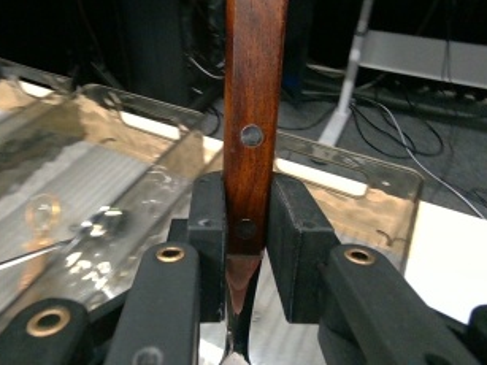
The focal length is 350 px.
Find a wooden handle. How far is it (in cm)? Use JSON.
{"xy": [256, 0], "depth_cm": 7.6}
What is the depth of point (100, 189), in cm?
36.7
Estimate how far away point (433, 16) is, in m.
1.342
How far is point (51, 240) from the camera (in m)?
0.320
